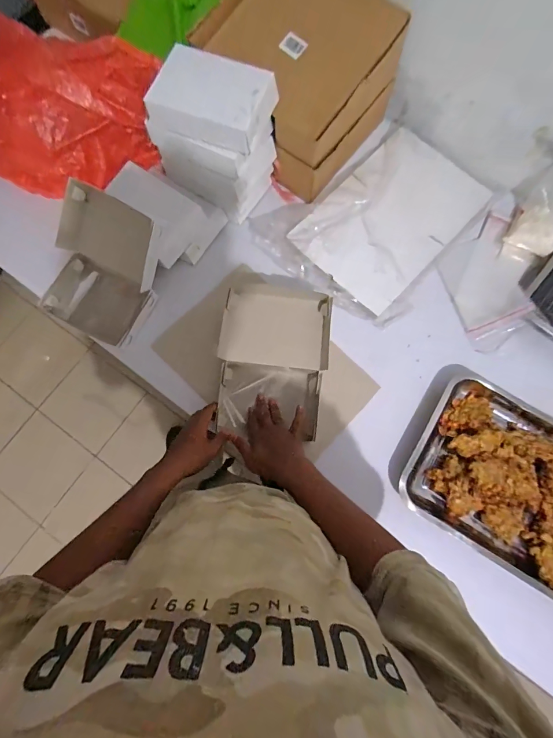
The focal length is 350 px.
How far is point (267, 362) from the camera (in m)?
0.550
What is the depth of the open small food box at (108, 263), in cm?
60.0
